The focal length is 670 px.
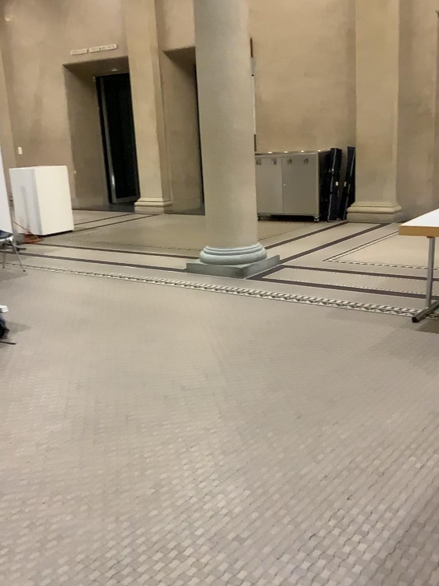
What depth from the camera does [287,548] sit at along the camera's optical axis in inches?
94.2

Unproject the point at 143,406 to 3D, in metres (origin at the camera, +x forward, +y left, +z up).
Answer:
(3.69, 0.42, -0.63)

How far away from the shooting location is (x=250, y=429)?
3.36 meters

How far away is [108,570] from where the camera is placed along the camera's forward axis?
2.32 meters

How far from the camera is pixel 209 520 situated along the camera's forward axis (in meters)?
2.59

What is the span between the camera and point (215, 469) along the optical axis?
9.76 feet

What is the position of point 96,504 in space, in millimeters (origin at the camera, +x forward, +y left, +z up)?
(2742, 509, -874)

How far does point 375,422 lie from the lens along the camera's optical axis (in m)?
3.34

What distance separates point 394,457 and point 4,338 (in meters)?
3.13

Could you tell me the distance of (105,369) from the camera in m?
4.27

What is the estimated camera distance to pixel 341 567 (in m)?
2.27

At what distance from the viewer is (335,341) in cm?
457

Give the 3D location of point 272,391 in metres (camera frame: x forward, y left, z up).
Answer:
(3.80, -0.30, -0.56)
